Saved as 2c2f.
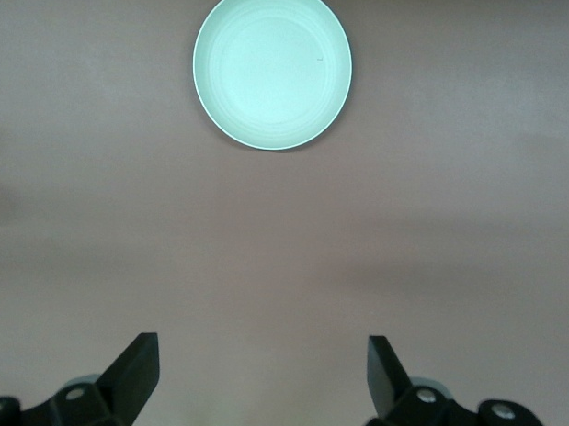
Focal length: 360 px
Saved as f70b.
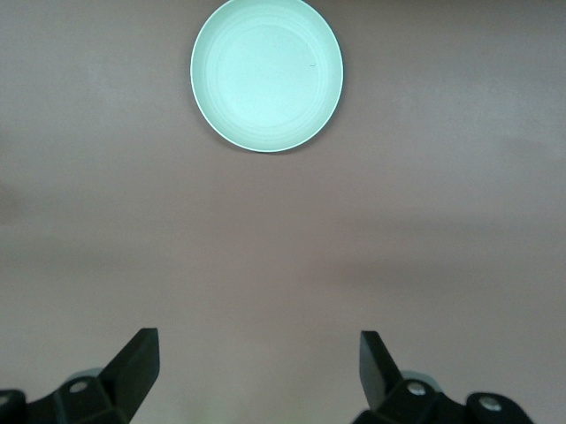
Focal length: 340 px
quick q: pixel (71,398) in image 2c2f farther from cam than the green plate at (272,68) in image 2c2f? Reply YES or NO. NO
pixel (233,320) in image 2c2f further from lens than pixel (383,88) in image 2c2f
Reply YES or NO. YES
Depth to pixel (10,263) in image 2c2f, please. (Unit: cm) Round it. 59cm
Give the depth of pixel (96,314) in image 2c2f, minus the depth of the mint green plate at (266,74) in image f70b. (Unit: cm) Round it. 9cm
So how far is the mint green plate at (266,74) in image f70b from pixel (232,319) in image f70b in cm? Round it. 42cm
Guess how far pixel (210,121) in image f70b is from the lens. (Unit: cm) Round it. 52cm
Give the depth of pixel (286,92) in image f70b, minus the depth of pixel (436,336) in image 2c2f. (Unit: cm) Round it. -8cm
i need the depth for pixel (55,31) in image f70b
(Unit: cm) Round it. 51cm
